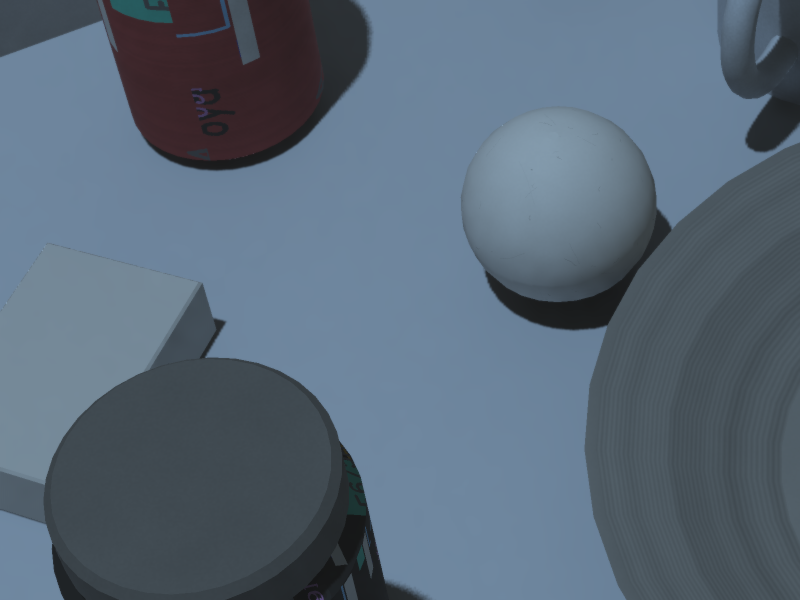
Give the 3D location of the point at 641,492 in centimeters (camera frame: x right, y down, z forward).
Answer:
(6.3, 5.0, 50.7)

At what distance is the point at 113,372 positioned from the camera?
21.54 inches

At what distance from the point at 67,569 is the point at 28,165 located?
26.4 cm

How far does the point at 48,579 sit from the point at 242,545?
0.512ft

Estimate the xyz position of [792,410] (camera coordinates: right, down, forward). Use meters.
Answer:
(0.109, 0.031, 0.536)

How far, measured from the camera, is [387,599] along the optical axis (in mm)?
451

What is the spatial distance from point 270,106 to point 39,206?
0.08 meters

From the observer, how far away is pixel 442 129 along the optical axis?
2.060 ft

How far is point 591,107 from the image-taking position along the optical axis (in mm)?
626

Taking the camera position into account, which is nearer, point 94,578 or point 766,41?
point 94,578

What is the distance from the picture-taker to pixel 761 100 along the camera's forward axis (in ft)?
2.03

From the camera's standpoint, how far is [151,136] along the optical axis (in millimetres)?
627

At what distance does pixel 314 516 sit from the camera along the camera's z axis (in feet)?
1.30

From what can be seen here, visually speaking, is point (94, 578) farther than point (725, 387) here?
No

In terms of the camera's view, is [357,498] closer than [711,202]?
Yes

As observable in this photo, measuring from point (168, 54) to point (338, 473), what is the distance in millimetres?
222

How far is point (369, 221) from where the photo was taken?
0.60m

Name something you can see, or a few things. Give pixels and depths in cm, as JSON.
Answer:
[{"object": "ball", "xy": [558, 204], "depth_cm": 53.4}]
